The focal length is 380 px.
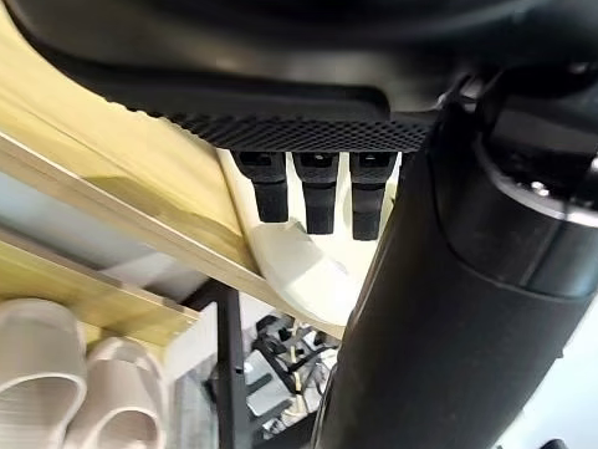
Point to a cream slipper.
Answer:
[296, 269]

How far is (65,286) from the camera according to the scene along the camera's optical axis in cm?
42.8

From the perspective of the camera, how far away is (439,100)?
2.03 inches

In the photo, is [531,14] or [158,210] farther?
[158,210]

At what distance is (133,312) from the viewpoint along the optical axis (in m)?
0.470

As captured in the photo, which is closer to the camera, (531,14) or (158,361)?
(531,14)

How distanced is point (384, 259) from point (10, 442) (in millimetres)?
403

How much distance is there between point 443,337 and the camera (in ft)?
0.197

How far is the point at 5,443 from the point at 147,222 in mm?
282

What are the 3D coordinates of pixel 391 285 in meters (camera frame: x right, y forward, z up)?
(0.016, 0.063, -0.011)

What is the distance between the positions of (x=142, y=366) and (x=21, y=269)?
0.499 ft

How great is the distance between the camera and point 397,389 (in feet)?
0.232

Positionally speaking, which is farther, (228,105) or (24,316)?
(24,316)

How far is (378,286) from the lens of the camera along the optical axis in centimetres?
6.6

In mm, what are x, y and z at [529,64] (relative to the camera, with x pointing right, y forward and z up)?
(30, 45, 21)

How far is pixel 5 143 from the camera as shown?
15.0 cm

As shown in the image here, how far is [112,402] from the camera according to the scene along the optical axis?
1.265 feet
